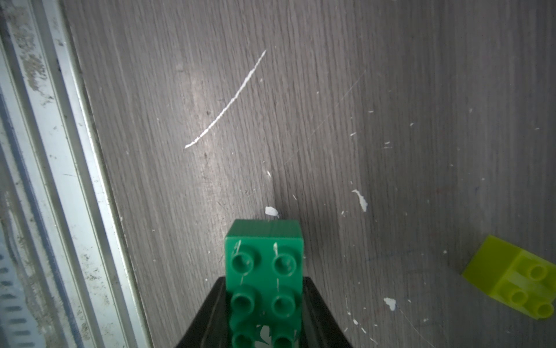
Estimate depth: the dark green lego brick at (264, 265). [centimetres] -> approx. 8 centimetres
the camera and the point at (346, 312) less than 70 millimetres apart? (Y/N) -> N
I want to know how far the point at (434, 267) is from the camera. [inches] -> approx. 5 inches
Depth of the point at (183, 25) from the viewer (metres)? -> approx. 0.12 metres
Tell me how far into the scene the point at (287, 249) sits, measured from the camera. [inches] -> approx. 3 inches
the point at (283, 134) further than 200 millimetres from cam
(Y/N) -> N
